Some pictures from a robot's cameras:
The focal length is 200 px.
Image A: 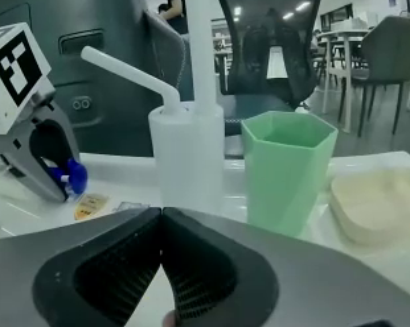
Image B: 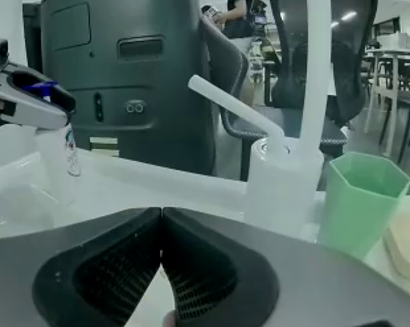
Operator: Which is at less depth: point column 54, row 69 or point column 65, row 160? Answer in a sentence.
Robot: The nearer to the camera, of point column 54, row 69 and point column 65, row 160, is point column 65, row 160.
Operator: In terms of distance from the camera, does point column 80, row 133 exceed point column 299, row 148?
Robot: yes
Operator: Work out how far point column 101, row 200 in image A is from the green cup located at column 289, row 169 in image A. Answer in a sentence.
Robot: Measured in 3D, the distance from point column 101, row 200 in image A to the green cup located at column 289, row 169 in image A is 203 millimetres.
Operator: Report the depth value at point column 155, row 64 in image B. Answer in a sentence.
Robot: The distance from the camera to point column 155, row 64 in image B is 452 millimetres.
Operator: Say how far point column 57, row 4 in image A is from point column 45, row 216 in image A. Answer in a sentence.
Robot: The segment joining point column 57, row 4 in image A and point column 45, row 216 in image A has a length of 509 millimetres.
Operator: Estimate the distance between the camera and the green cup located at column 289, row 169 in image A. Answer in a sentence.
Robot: Looking through the camera, the green cup located at column 289, row 169 in image A is about 132 millimetres away.
